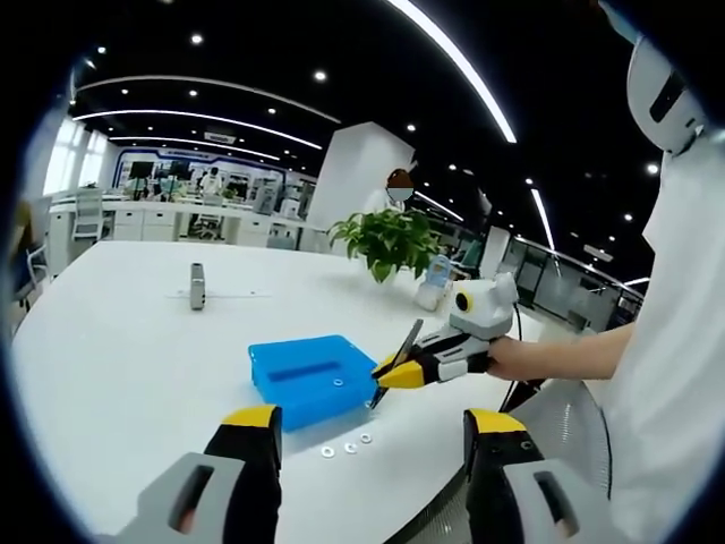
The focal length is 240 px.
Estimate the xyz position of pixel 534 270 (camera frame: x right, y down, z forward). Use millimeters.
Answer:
(3625, -528, 4642)

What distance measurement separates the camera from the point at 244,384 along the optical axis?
0.278 meters

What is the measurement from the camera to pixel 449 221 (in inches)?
187.66

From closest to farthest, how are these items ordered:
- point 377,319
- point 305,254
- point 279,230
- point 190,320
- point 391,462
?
point 391,462
point 190,320
point 377,319
point 305,254
point 279,230

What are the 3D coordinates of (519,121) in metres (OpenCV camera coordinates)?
(1.476, -1.775, 1.667)

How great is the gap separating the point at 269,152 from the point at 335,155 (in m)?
2.452

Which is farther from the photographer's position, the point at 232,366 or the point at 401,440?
the point at 232,366

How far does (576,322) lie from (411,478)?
5759 mm

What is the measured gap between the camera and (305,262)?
1019mm

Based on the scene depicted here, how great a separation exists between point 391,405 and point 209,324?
1.179 feet

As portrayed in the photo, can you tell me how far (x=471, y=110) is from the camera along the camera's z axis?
191.1 centimetres

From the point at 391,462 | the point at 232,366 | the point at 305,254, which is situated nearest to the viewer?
the point at 391,462

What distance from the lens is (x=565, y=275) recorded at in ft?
13.449

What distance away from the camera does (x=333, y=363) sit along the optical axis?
0.390 metres

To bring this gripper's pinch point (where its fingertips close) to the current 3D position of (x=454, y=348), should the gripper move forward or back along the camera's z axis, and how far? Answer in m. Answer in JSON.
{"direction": "forward", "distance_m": 0.144}

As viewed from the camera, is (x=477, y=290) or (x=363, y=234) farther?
(x=363, y=234)

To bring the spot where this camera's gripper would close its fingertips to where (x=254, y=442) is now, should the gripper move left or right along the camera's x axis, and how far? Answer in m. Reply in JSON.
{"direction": "left", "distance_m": 0.050}

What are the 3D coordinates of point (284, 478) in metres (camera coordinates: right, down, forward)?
(-0.092, 0.186, 0.173)

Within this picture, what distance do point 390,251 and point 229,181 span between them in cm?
526.9

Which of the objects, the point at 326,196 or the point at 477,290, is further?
the point at 326,196

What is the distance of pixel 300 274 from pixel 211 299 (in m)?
0.396

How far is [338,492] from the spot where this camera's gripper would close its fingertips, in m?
0.161

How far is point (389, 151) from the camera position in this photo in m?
2.850

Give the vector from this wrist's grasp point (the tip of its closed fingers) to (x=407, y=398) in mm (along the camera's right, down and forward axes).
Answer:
(47, 114, 249)

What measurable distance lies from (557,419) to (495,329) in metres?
0.182

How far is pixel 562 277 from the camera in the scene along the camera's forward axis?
4.158 metres

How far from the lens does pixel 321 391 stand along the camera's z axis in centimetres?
32.0
